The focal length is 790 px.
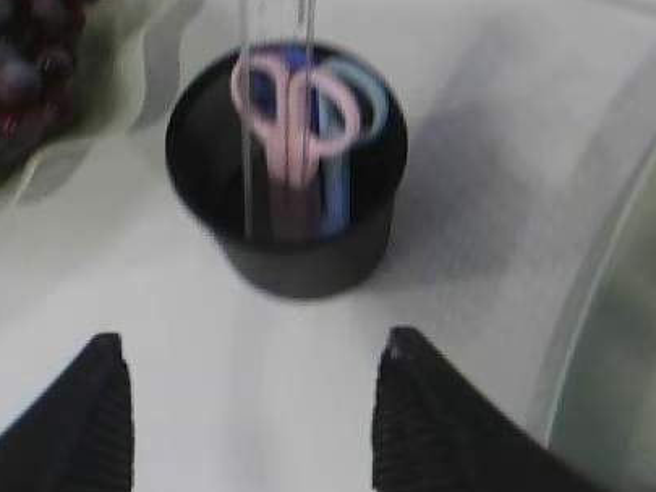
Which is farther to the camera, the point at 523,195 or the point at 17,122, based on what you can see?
the point at 523,195

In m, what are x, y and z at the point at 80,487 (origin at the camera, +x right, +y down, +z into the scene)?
(-0.027, 0.027, 0.088)

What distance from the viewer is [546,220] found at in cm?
35.8

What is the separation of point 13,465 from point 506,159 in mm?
313

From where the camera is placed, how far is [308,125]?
11.16 inches

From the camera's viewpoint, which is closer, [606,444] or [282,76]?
[282,76]

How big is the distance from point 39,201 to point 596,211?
0.255 m

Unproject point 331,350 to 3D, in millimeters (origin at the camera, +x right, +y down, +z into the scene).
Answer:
(1, 45, 347)

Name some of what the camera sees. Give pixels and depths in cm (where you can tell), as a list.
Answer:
- pink-handled scissors (295, 122): 28.2 cm
- black mesh pen holder (289, 209)

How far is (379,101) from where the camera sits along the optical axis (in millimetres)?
268

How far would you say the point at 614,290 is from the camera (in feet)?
1.128

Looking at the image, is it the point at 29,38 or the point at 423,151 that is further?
the point at 423,151

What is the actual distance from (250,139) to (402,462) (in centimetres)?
19.8

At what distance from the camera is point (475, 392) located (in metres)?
0.101

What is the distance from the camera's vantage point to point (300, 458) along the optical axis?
336 millimetres

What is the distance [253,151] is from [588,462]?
7.04 inches

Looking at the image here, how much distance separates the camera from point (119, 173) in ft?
1.225

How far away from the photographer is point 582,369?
339 mm
